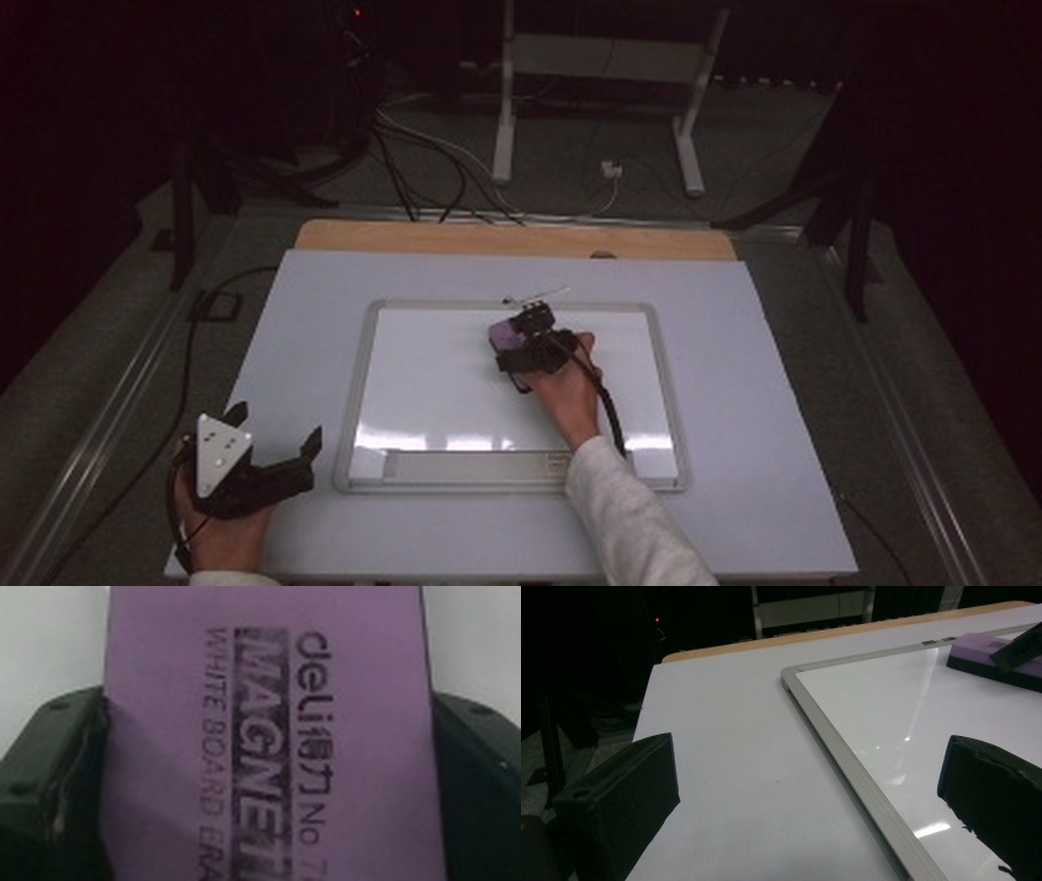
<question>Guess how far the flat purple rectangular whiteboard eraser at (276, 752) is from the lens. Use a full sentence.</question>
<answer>The distance between the lens and the flat purple rectangular whiteboard eraser at (276, 752) is 85 mm.</answer>
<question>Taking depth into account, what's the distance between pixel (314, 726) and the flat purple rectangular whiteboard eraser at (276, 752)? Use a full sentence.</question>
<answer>The flat purple rectangular whiteboard eraser at (276, 752) lies at a distance from pixel (314, 726) of about 6 mm.</answer>
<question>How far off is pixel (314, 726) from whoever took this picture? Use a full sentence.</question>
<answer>The estimated depth of pixel (314, 726) from the camera is 86 mm.</answer>
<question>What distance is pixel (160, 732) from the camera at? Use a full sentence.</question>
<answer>Seen from the camera, pixel (160, 732) lies at a depth of 87 mm.</answer>
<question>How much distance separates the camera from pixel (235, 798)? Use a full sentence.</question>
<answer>Pixel (235, 798) appears at a camera distance of 84 mm.</answer>
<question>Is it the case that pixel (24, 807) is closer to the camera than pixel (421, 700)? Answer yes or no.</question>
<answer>Yes.</answer>
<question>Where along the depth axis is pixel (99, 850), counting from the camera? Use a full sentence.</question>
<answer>The scene depth at pixel (99, 850) is 83 mm.</answer>
